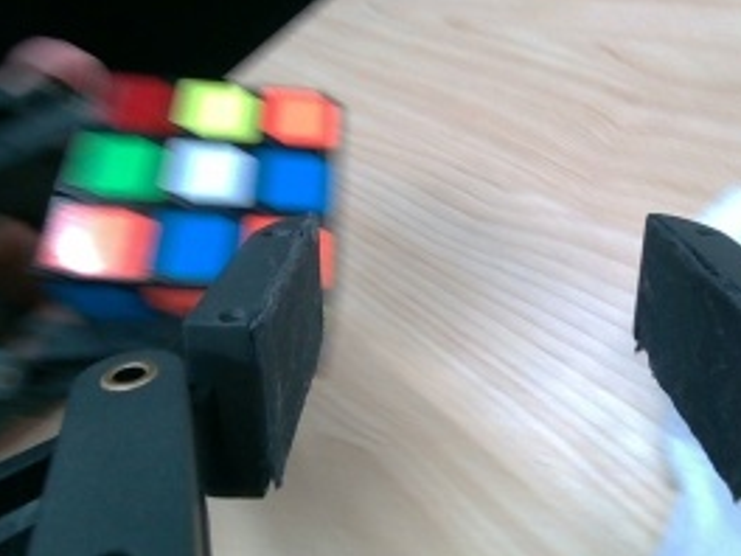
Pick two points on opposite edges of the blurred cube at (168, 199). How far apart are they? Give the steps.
Physical span ≈ 5.6 cm
Edge pixels: (57, 193), (329, 209)
Span in the image = √((329 − 57)² + (209 − 193)²) = 272 px
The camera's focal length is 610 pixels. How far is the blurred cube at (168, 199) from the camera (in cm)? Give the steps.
Depth = focal length × physical span ÷ span in the image = 610 × 5.6 ÷ 272 = 12.6 cm
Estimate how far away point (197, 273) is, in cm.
12.3
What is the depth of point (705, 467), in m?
0.167
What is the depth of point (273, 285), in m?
0.076
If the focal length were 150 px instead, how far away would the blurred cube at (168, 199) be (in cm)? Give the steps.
Depth = focal length × physical span ÷ span in the image = 150 × 5.6 ÷ 272 = 3.1 cm
